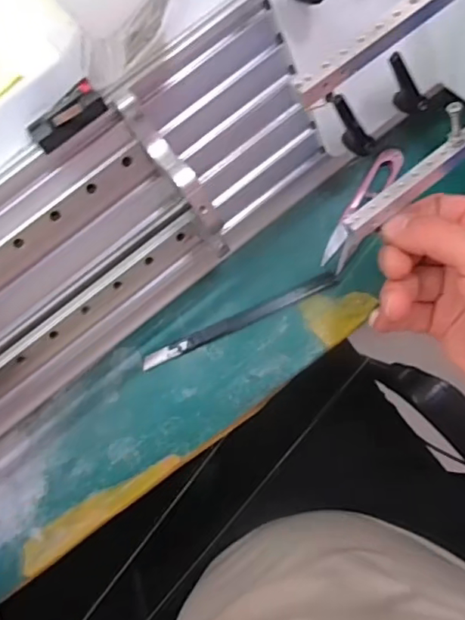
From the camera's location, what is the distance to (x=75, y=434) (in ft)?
1.349

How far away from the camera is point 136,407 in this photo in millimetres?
408

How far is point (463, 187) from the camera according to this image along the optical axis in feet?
1.391

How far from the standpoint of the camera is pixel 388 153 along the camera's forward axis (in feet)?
1.386

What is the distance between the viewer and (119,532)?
1.831 ft

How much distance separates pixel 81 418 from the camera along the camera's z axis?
1.351 feet

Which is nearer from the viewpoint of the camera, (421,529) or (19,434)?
(19,434)

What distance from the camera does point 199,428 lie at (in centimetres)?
40.8

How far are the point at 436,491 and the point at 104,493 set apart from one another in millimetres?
433

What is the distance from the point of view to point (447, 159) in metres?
0.304

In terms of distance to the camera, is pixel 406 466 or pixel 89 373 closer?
pixel 89 373

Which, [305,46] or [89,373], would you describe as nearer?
[305,46]

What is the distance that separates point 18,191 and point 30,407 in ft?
0.556

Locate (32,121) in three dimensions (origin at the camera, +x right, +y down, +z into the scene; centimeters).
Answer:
(-10.7, -10.1, 30.2)

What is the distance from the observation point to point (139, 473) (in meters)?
0.403

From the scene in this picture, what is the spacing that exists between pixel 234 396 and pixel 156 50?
0.234 m

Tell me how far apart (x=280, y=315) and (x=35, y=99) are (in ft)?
0.714

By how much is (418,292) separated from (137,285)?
17.5 centimetres

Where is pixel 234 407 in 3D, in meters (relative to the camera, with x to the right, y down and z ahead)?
(0.002, 0.073, 0.409)

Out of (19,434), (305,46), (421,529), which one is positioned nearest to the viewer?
(305,46)

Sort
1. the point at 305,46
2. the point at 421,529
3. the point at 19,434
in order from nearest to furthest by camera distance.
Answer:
1. the point at 305,46
2. the point at 19,434
3. the point at 421,529

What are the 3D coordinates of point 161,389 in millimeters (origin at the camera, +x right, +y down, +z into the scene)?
(-52, 59, 408)

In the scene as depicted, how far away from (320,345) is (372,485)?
1.186ft
